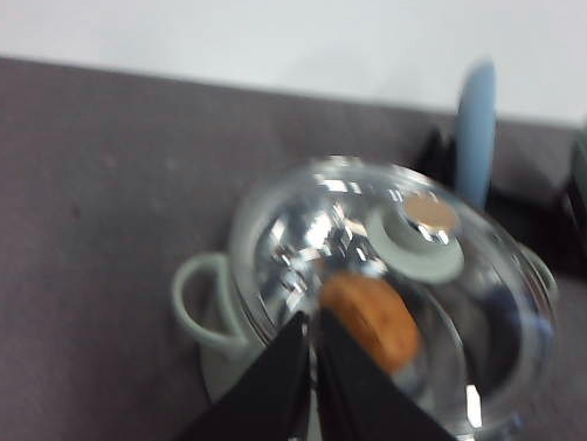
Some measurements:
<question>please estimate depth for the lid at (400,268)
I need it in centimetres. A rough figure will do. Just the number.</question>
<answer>34</answer>
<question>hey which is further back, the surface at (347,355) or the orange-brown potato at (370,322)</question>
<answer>orange-brown potato at (370,322)</answer>
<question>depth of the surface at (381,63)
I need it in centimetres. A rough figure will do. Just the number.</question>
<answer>83</answer>
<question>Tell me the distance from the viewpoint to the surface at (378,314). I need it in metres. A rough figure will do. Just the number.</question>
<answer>0.40</answer>
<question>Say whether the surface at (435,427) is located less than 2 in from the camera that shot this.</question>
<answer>No</answer>
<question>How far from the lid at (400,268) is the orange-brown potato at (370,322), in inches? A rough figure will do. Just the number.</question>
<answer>3</answer>
